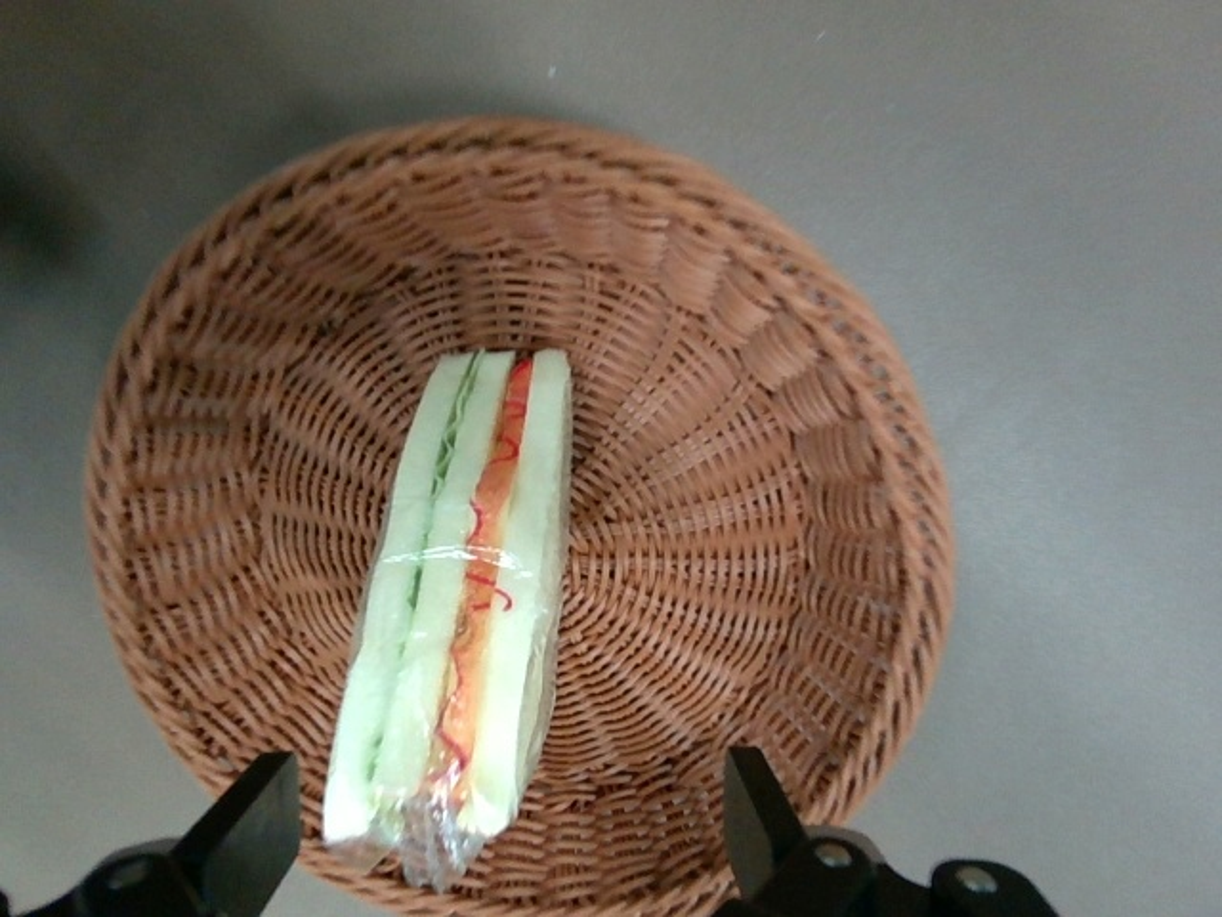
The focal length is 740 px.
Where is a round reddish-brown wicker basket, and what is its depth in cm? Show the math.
Pixel: (800, 440)
Edges: (88, 517), (949, 517)
Span in pixels = 949 − 88 = 861 px
Physical span ≈ 28.6 cm
Distance = focal length × physical span / span in pixels = 740 × 28.6 / 861 = 24.6 cm
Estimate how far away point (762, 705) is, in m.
0.287
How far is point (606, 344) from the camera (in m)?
0.264
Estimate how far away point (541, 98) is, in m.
0.256
